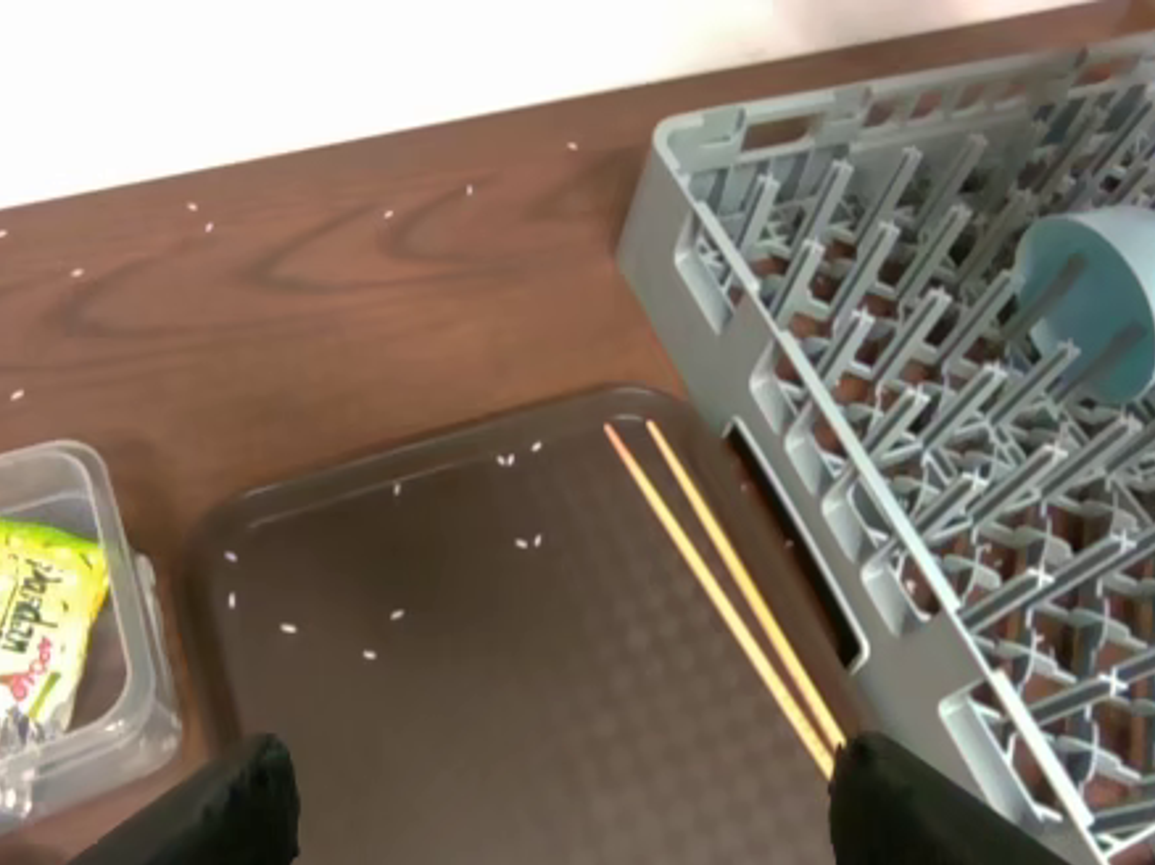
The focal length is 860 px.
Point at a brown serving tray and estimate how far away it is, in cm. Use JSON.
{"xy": [512, 697], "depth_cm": 42.1}
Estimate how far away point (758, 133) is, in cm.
55.4
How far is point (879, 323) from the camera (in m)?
0.546
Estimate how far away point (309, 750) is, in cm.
39.8
